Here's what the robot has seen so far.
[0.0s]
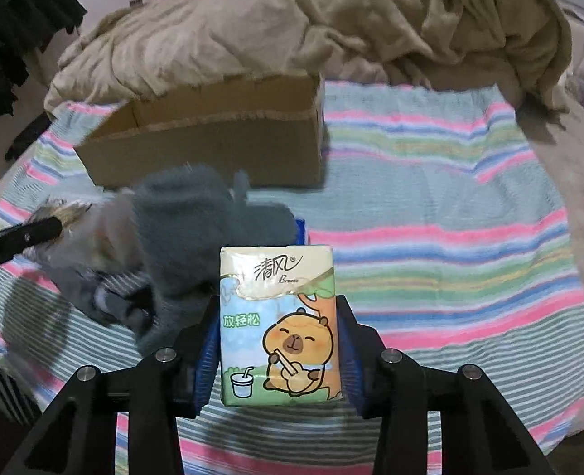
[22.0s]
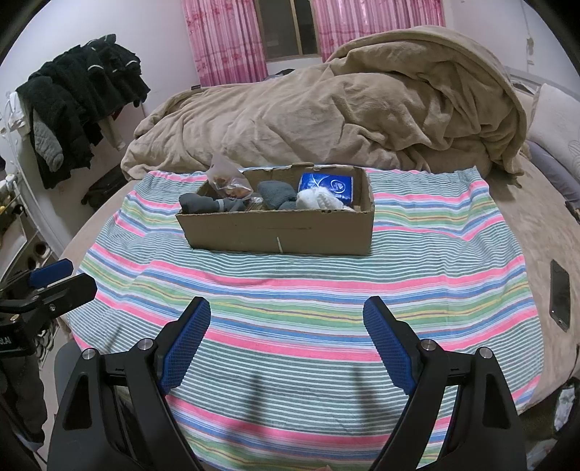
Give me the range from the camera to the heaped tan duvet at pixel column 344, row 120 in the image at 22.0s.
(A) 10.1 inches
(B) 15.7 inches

(B) 15.7 inches

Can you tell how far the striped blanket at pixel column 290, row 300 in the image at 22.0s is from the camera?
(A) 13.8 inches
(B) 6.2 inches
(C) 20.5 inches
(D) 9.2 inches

(D) 9.2 inches

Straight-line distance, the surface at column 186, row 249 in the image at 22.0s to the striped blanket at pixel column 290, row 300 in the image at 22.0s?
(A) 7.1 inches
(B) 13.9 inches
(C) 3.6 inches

(A) 7.1 inches

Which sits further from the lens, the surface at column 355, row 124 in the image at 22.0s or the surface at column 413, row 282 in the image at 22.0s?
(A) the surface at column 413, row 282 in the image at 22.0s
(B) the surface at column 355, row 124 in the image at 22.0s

(B) the surface at column 355, row 124 in the image at 22.0s

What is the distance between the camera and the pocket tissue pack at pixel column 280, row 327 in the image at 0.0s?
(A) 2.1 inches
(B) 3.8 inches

(B) 3.8 inches

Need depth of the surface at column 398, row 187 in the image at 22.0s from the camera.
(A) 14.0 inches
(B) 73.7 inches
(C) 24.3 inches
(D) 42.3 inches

(A) 14.0 inches

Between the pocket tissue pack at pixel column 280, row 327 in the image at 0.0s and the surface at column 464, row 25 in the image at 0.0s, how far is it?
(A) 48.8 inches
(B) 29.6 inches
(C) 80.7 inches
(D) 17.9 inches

(D) 17.9 inches

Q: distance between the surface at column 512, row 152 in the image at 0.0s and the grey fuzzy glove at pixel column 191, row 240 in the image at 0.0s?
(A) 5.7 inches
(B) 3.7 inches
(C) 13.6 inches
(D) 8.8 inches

(C) 13.6 inches

